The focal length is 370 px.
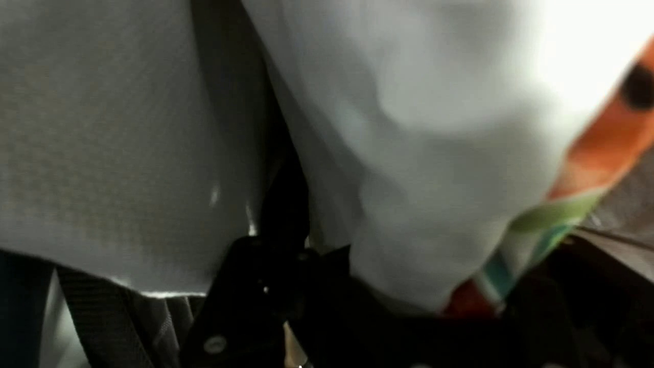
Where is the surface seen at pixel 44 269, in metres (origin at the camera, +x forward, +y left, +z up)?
(0.133, 0.101, -0.030)

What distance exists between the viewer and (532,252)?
0.308 ft

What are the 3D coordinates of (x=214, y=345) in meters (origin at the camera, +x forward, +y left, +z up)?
(0.086, 0.026, -0.036)

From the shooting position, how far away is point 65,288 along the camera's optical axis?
14.7 centimetres

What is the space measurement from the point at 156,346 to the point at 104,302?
0.034 meters

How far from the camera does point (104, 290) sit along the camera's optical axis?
15.3cm

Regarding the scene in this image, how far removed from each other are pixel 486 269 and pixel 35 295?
0.482 feet

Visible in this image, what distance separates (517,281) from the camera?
98 mm

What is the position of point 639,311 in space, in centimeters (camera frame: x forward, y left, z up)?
(10.8, -8.9, -3.6)

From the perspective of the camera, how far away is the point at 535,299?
0.092 metres

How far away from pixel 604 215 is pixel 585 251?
0.230 feet

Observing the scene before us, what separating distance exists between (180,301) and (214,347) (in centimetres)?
11.3

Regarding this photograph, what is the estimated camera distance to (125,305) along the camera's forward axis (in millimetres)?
159

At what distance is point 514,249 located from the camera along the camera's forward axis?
93mm

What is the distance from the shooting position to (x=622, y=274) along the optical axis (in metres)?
0.111

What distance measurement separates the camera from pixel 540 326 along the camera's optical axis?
0.082 m
